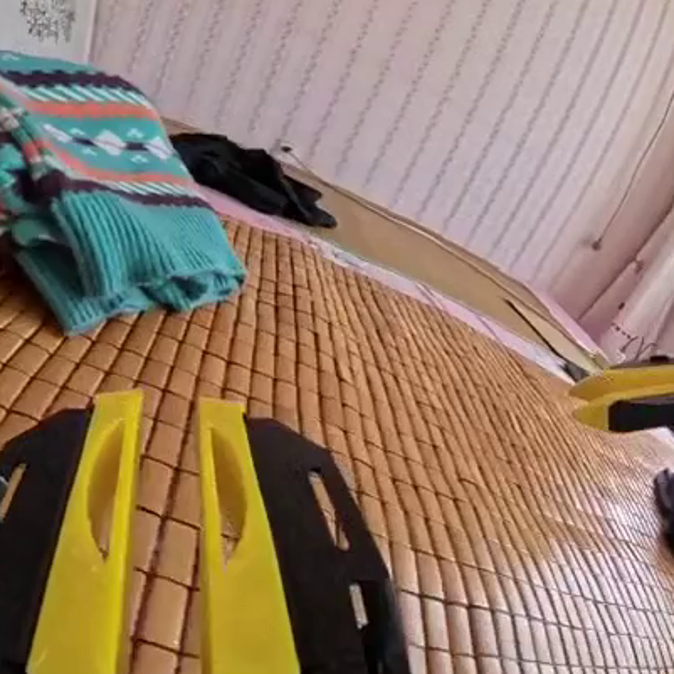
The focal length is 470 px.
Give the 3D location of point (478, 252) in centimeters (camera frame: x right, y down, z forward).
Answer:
(66.6, -38.8, 222.0)

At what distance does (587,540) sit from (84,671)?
652mm

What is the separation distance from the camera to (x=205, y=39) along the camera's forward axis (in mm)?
1629

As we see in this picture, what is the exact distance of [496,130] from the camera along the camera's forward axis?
196.5 cm

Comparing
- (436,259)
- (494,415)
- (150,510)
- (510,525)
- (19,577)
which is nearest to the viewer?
(19,577)

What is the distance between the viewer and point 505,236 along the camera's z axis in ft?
7.206

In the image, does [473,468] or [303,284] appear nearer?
[473,468]

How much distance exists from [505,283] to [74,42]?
5.968ft

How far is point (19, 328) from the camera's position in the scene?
0.330 m

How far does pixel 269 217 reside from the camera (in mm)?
1019

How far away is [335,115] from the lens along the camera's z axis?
1.857 metres

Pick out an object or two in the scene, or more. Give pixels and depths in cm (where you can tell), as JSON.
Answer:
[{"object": "black garment", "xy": [252, 179], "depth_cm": 105.4}, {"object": "patterned sweater", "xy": [81, 184]}]

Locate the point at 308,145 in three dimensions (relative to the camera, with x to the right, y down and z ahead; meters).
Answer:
(-0.083, -0.785, 1.904)

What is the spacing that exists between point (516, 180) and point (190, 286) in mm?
1981

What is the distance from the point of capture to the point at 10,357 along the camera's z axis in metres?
0.303

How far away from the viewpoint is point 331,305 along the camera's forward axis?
726 millimetres

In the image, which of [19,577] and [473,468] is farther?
[473,468]

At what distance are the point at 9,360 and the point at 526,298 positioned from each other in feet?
6.187
